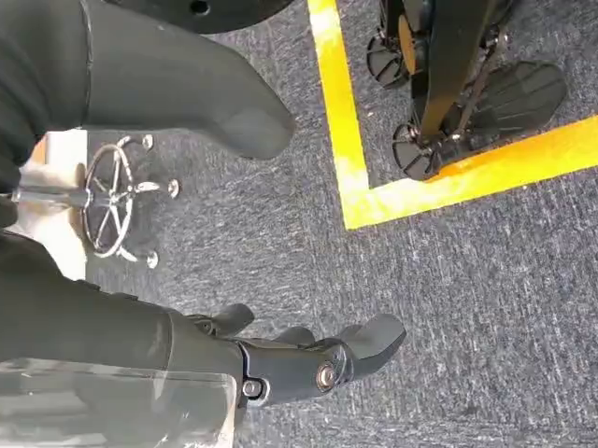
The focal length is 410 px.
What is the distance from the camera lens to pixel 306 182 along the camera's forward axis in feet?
2.508

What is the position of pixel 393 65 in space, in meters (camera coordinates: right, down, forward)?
(0.152, -0.254, 0.650)

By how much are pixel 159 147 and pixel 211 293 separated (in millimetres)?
426

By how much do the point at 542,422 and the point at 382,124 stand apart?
0.476 meters

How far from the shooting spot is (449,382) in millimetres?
573

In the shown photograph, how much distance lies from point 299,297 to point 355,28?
49.6 centimetres

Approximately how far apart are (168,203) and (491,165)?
2.507ft

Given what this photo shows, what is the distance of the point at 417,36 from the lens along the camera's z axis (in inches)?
13.80

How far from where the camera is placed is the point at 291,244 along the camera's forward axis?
30.59 inches

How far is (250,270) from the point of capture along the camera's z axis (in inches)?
33.21

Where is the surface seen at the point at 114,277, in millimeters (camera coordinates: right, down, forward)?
(-548, 159, 1190)

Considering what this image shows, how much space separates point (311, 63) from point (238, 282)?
1.535ft

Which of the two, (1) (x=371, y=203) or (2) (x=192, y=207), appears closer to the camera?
(1) (x=371, y=203)

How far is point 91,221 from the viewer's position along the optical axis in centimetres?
123.8

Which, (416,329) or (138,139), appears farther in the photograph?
(138,139)

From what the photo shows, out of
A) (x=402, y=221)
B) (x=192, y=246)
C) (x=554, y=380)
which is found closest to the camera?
(x=554, y=380)

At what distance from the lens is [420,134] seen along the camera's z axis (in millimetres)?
535

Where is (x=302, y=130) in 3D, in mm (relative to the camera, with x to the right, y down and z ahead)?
(6, -181, 783)

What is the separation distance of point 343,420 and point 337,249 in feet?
0.948

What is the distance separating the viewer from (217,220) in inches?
36.16

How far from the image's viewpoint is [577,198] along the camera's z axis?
1.612ft

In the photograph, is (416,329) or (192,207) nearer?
(416,329)

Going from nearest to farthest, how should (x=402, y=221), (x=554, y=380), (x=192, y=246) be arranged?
(x=554, y=380), (x=402, y=221), (x=192, y=246)
